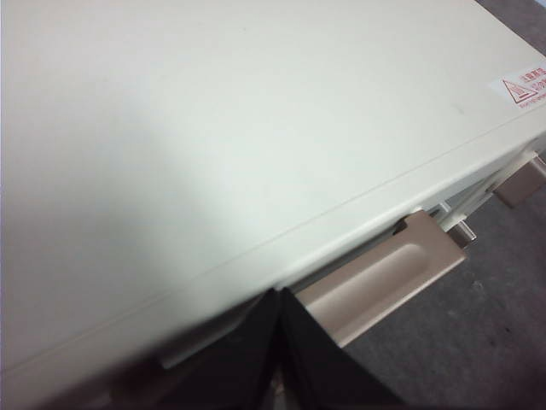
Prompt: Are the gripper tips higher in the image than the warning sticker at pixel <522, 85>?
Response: No.

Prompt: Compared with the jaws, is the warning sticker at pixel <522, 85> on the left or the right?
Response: Right, I think.

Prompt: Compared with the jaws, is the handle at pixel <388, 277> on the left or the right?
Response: Right, I think.

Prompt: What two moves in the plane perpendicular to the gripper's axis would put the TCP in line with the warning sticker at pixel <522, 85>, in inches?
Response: The gripper should go 4.9in right and 2.3in up.

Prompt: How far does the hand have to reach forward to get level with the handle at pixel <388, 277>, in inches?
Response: 0.7in.

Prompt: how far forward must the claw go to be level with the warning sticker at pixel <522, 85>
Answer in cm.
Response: The warning sticker at pixel <522, 85>: 10.3cm.

